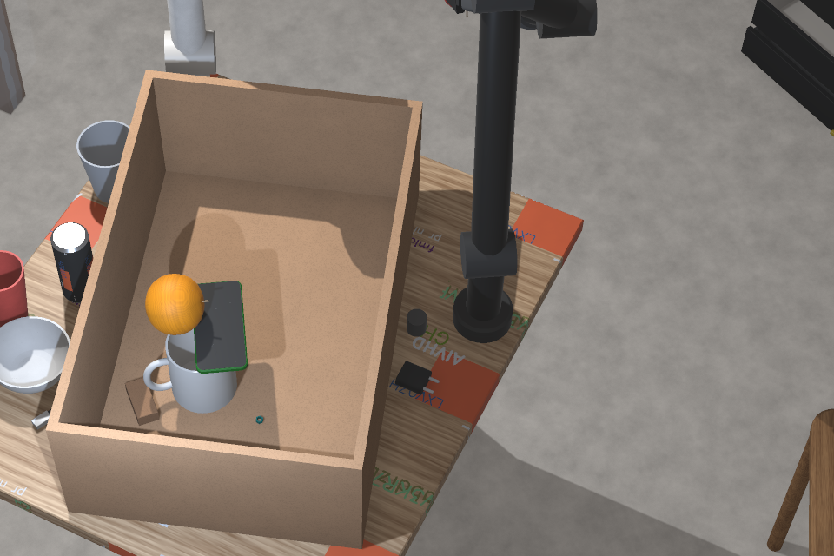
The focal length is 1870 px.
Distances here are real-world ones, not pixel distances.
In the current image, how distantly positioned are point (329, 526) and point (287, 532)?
6.6 cm

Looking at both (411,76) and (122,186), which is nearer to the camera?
(122,186)

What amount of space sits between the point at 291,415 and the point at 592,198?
4.902ft

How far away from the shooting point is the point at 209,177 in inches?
112.01

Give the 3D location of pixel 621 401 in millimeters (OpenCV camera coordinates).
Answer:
(402, 243, 3672)

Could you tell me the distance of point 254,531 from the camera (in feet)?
8.193

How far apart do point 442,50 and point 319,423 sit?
5.702 feet

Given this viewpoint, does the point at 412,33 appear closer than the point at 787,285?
No

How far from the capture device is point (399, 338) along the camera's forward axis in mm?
2692

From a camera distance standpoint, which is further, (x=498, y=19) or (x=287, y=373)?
(x=287, y=373)

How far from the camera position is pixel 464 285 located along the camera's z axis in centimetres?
274.8

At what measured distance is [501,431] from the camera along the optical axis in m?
3.628

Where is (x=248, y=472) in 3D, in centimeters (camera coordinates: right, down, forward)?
(-21.2, 24.5, 236.3)

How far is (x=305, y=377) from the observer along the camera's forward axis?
2648 millimetres

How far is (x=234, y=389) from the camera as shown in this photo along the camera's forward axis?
2.623m

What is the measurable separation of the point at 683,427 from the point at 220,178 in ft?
4.020

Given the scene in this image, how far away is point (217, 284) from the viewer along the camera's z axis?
8.509ft

